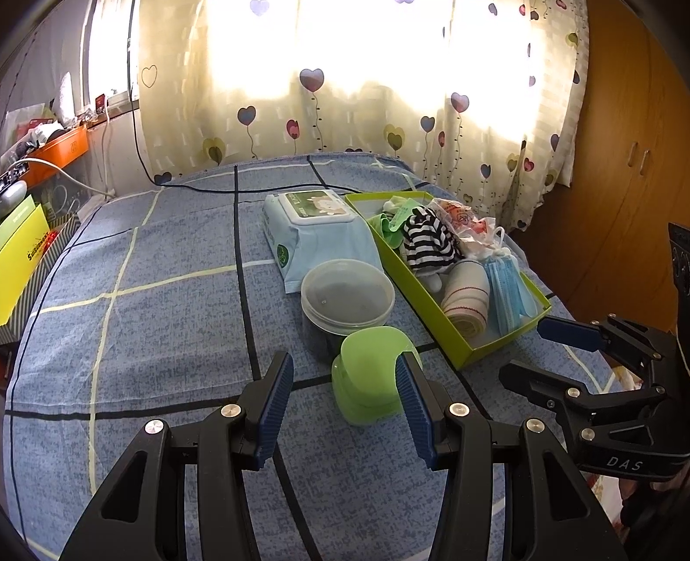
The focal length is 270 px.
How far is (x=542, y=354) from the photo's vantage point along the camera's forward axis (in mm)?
231

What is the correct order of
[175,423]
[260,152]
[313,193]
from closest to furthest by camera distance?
[175,423] → [313,193] → [260,152]

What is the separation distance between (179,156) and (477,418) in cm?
66.9

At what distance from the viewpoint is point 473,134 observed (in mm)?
674

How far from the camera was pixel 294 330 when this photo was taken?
23.5 centimetres

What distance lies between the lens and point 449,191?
2.818ft

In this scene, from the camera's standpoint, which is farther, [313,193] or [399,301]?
[313,193]

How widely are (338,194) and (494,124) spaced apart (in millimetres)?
615

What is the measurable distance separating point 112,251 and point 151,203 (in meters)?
0.152

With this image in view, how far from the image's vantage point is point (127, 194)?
43.1cm

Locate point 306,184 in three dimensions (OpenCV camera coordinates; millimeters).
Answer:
(-69, -176, 464)

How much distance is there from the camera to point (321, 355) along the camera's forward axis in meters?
0.219

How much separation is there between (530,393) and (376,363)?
3.64 inches

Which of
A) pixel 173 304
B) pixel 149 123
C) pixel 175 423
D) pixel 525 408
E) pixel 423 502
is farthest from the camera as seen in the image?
pixel 149 123

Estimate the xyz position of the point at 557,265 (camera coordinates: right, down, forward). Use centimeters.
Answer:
(82.8, -6.7, 80.2)

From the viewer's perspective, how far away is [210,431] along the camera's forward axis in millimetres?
63

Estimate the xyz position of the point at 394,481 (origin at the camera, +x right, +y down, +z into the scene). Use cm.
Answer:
(3.5, 13.7, 14.3)

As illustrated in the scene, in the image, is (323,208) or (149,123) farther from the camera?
(149,123)

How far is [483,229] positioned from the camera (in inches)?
9.88

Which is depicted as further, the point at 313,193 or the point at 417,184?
the point at 417,184

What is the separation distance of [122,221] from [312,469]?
1.618ft

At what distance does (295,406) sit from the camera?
18.2 cm

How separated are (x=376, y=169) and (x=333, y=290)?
1.326 ft
